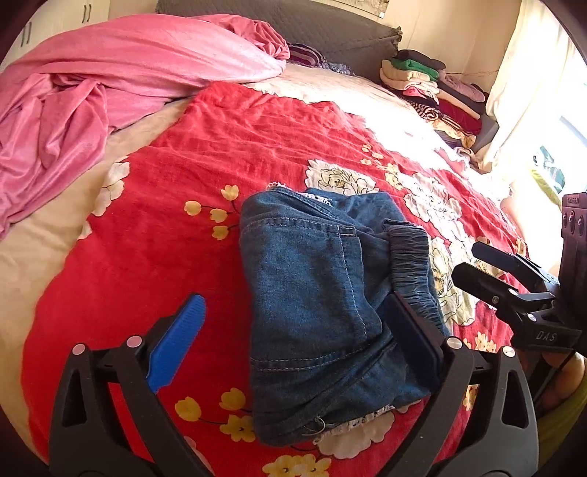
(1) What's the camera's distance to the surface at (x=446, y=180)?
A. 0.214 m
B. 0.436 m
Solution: B.
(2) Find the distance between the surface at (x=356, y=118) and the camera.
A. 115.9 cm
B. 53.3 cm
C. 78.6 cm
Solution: B.
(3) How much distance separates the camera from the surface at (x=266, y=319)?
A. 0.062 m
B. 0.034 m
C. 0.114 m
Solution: C.
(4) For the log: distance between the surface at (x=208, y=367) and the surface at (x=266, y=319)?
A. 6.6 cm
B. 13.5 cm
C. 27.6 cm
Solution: A.
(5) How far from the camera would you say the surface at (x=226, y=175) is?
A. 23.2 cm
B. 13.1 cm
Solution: A.
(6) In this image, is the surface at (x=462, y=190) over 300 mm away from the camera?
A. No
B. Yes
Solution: B.
